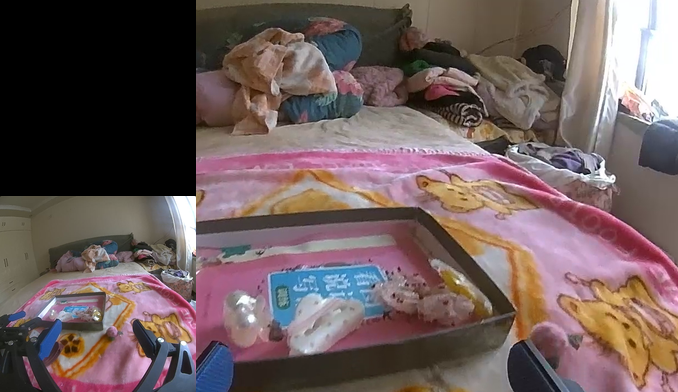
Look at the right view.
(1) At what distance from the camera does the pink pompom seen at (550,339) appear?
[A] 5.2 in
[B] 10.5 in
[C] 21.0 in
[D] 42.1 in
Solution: [B] 10.5 in
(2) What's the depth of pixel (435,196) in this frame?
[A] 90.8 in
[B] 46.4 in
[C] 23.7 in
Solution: [C] 23.7 in
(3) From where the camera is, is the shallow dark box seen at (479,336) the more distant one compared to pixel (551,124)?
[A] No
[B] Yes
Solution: [A] No
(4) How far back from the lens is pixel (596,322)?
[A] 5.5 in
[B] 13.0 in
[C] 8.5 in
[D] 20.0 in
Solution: [B] 13.0 in
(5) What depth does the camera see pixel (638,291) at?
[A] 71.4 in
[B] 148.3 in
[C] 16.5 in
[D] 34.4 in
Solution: [C] 16.5 in
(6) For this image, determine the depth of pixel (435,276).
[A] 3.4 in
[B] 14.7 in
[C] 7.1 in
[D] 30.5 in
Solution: [B] 14.7 in
